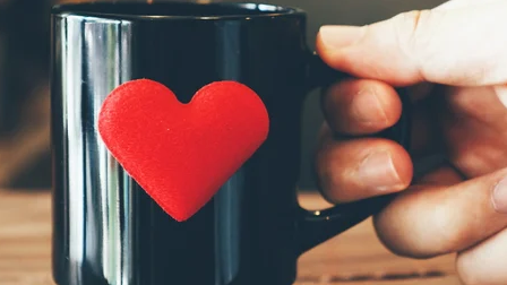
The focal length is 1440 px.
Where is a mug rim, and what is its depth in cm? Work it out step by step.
Position in the image: (175, 15)
Edges: (51, 10), (302, 10)
Size in the image = 302 − 51 = 251 px
True size ≈ 8.4 cm
Depth = focal length × true size / size in the image = 1440 × 8.4 / 251 = 48.2 cm
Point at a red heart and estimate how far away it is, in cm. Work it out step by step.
Position in the image: (181, 139)
Edges: (102, 139), (265, 137)
Size in the image = √((265 − 102)² + (139 − 137)²) = 163 px
True size ≈ 4.8 cm
Depth = focal length × true size / size in the image = 1440 × 4.8 / 163 = 42.4 cm
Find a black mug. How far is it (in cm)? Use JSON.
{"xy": [245, 212], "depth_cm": 43.4}
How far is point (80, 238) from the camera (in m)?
0.436
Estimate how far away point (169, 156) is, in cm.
42.3
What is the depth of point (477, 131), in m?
0.529
